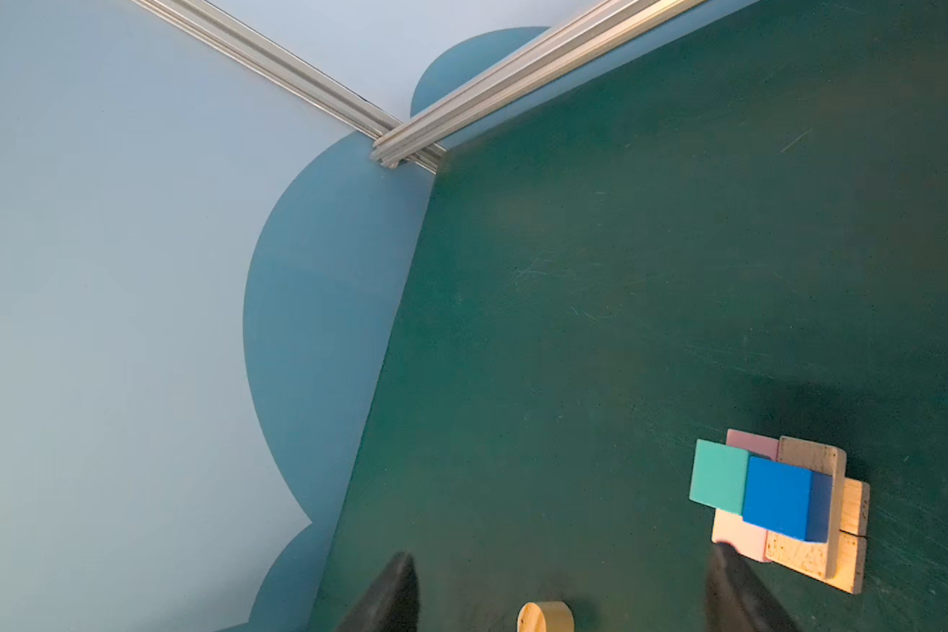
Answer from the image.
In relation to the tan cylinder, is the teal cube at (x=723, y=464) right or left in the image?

right

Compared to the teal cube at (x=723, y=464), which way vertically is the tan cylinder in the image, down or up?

down

